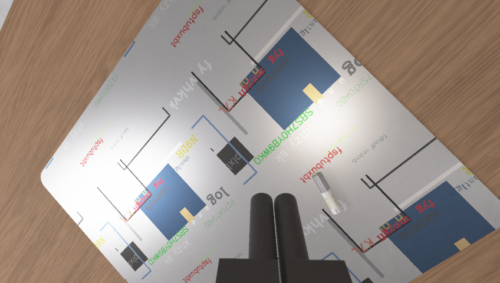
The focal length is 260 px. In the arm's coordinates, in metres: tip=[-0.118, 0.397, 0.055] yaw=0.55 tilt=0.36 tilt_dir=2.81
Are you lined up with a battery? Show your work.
Battery: at (326, 193)
Going straight down, the gripper lands at: (294, 157)
Offset right in the image ≈ 0.034 m
Offset up in the image ≈ -0.033 m
Image right, in the arm's axes = (cos(yaw), sin(yaw)) = (cos(0.55), sin(0.55)) = (0.853, 0.523)
Image up, in the arm's axes = (-sin(yaw), cos(yaw)) = (-0.523, 0.853)
Move = offset right × image right + offset up × image up = 0.034 × (0.853, 0.523) + (-0.033) × (-0.523, 0.853) = (0.046, -0.010) m
Target = tip + move = (-0.118, 0.397) + (0.046, -0.010) = (-0.072, 0.387) m
Length of the move = √(0.046² + (-0.010)²) = 0.047 m
Lined up (within 0.02 m)? 0.047 ≥ 0.02, so no
